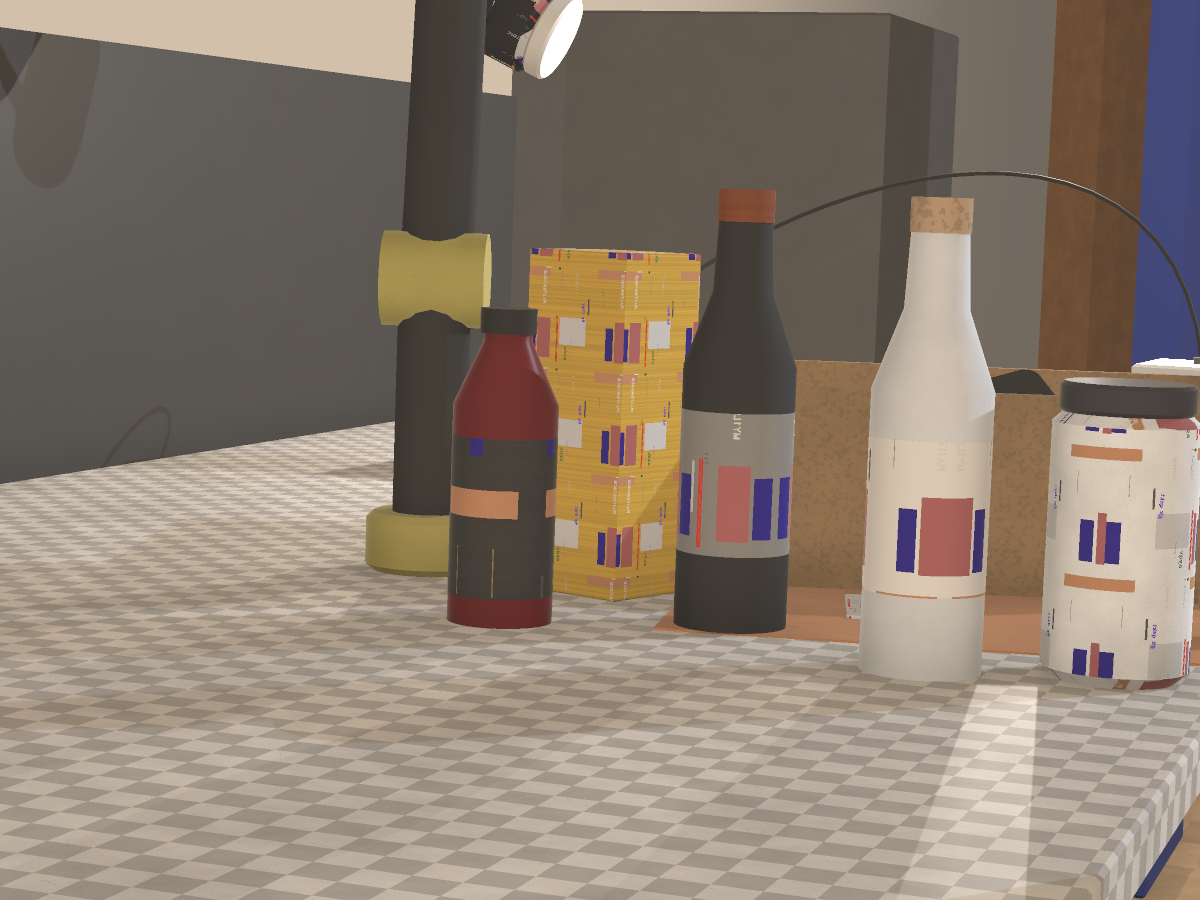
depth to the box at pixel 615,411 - 5 ft
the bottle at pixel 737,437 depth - 4 ft
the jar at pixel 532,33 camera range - 6 ft
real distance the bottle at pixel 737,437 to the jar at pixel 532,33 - 2 ft
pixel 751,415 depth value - 4 ft
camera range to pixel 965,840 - 3 ft
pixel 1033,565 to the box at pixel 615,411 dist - 1 ft
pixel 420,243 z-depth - 5 ft
